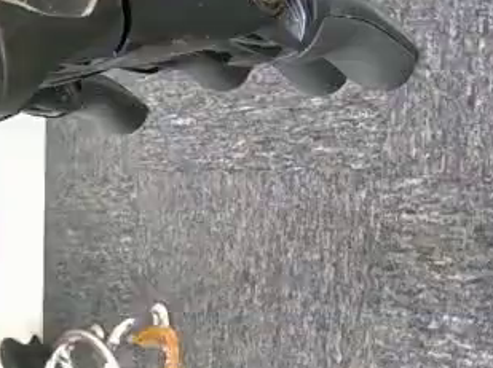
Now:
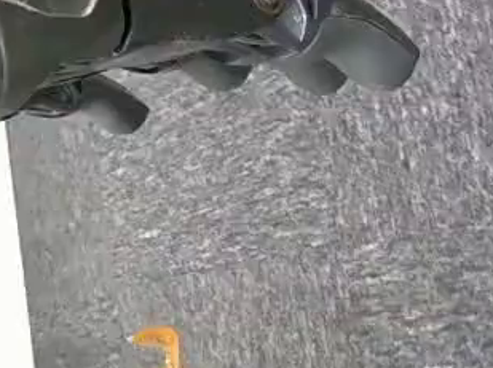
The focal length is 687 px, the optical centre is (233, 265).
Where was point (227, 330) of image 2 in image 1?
[246, 236]
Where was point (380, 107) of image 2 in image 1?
[456, 34]
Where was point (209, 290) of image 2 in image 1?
[235, 192]
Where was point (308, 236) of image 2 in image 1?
[349, 157]
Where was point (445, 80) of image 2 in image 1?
out of view
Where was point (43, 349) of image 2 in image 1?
[55, 217]
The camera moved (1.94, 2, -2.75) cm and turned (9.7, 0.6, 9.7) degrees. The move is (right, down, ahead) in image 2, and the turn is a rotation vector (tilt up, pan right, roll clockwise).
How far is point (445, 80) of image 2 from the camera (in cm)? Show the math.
In image 1: out of view, so can't triangulate
Depth by eye ≈ 57.3 cm
